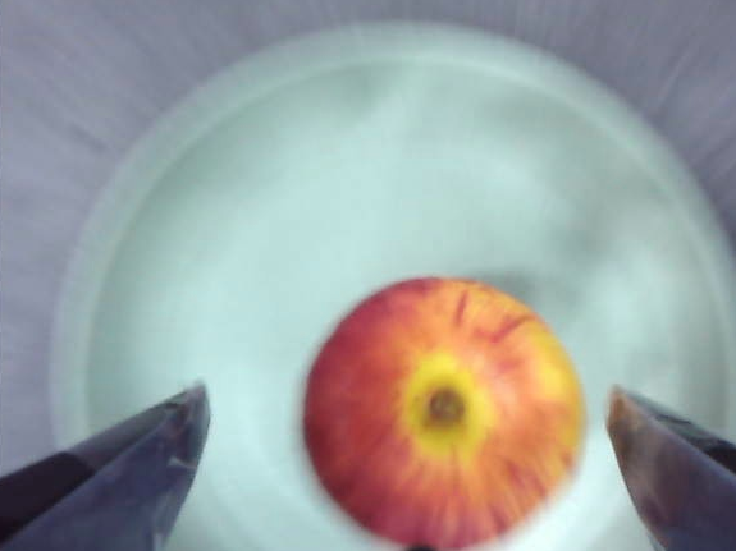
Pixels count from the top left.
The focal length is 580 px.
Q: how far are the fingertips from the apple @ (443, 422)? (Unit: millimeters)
19
